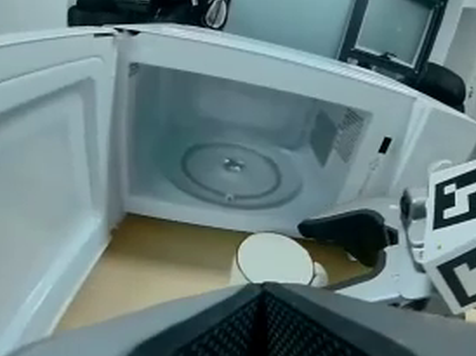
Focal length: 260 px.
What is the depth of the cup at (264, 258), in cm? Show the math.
Physical size ≈ 7.3 cm
Edge pixels: (233, 258), (310, 258)
Size in pixels = 310 - 233 = 77 px
Distance = focal length · physical size / size in pixels = 260 · 7.3 / 77 = 24.6 cm
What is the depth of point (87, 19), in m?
1.722
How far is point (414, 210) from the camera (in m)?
0.186
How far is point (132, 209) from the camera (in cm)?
33.6
